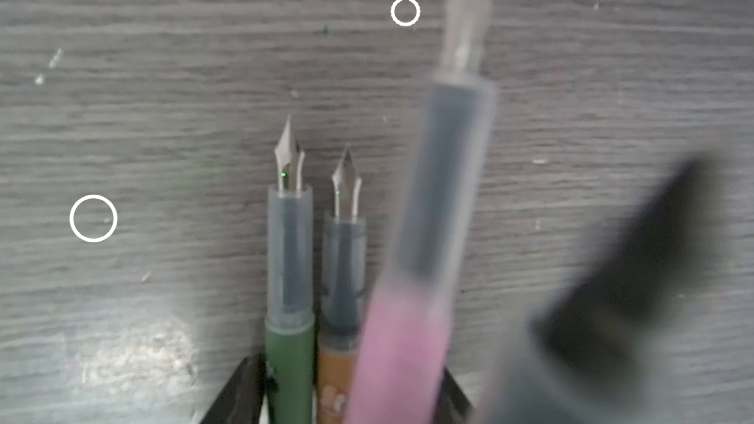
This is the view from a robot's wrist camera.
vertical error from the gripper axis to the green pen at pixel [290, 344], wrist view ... 1.2 centimetres up
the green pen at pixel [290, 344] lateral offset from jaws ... 1.2 centimetres left
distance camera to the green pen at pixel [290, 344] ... 8.7 centimetres
